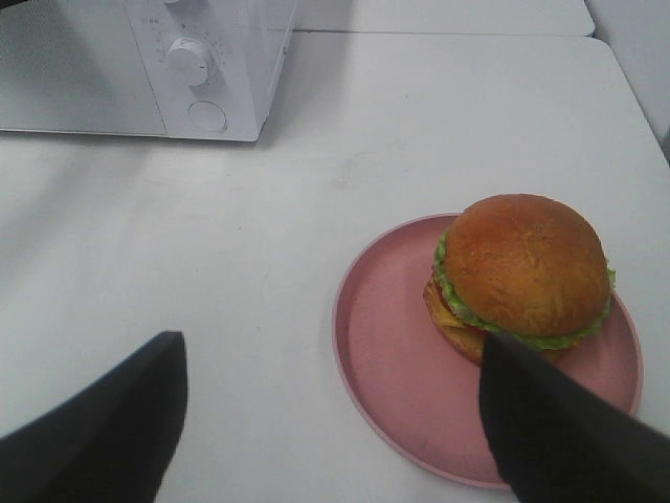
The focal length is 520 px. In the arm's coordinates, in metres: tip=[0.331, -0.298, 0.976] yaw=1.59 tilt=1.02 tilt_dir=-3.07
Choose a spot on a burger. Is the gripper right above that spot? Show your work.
Burger: pixel (522, 267)
Where the gripper would land: below the picture
Offset right in the picture ≈ 0.102 m
Offset up in the picture ≈ 0.121 m
Picture right, in the arm's axes = (cos(yaw), sin(yaw)) = (cos(1.59), sin(1.59)) = (-0.019, 1.000)
Picture up, in the arm's axes = (-sin(yaw), cos(yaw)) = (-1.000, -0.019)
Move = offset right × picture right + offset up × picture up = 0.102 × (-0.019, 1.000) + 0.121 × (-1.000, -0.019) = (-0.123, 0.100) m
New position = tip + move = (0.331, -0.298) + (-0.123, 0.100) = (0.208, -0.198) m
Distance to move = √((-0.123)² + 0.100²) = 0.159 m
Lined up (within 0.02 m)? 0.159 ≥ 0.02, so no
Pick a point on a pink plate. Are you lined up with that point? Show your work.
Pink plate: pixel (387, 355)
Where the gripper would land: below the picture
Offset right in the picture ≈ 0.023 m
Offset up in the picture ≈ 0.110 m
Picture right, in the arm's axes = (cos(yaw), sin(yaw)) = (cos(1.59), sin(1.59)) = (-0.019, 1.000)
Picture up, in the arm's axes = (-sin(yaw), cos(yaw)) = (-1.000, -0.019)
Move = offset right × picture right + offset up × picture up = 0.023 × (-0.019, 1.000) + 0.110 × (-1.000, -0.019) = (-0.110, 0.021) m
New position = tip + move = (0.331, -0.298) + (-0.110, 0.021) = (0.221, -0.277) m
Distance to move = √((-0.110)² + 0.021²) = 0.112 m
Lined up (within 0.02 m)? 0.112 ≥ 0.02, so no
